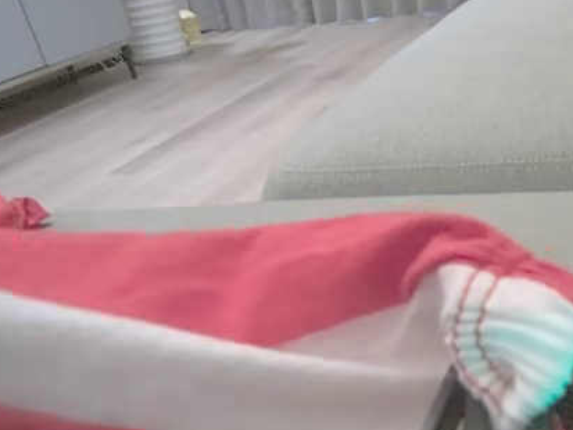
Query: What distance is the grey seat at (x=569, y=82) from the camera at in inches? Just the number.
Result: 27.4
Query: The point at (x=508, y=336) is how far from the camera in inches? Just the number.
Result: 3.2
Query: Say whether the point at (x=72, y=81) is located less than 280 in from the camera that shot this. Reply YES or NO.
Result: YES
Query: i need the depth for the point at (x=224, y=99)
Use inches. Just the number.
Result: 108.2
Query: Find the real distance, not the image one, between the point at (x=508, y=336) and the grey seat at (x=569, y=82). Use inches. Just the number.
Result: 27.1
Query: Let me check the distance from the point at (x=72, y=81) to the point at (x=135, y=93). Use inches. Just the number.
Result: 25.9
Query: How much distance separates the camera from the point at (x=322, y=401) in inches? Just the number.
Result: 4.1
